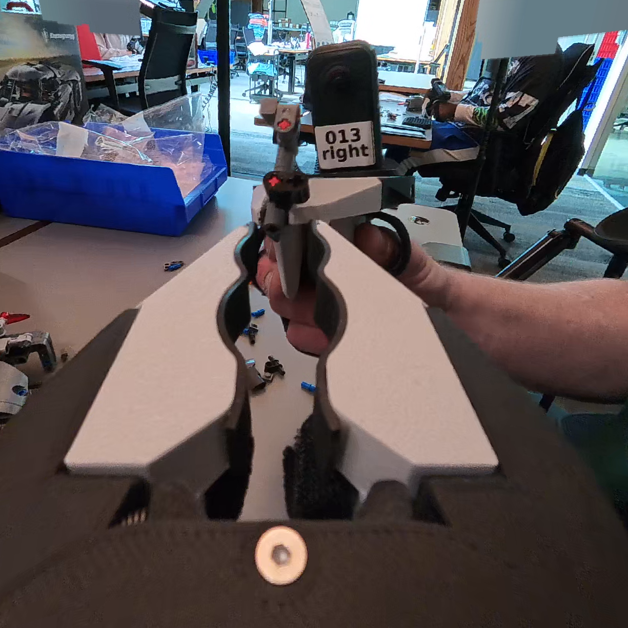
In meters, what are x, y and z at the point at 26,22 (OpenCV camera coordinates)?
(-0.430, -0.437, 0.534)

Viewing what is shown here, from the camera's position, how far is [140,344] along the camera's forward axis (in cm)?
8.3

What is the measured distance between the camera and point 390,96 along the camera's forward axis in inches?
99.47

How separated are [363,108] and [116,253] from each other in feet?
1.257

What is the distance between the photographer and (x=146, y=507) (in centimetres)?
6.4

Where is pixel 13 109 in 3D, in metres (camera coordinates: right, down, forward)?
(-0.448, -0.306, 0.545)

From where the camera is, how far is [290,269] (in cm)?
19.3

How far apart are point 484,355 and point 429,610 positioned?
0.159 feet

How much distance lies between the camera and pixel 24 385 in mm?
272

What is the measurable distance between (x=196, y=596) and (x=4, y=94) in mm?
731

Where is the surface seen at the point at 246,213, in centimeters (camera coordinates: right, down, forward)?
(-11.4, -17.0, 65.0)

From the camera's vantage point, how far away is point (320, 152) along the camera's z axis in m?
0.281

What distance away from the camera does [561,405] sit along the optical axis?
2.515ft

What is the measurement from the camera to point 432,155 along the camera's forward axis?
1.926m

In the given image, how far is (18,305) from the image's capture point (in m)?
0.402
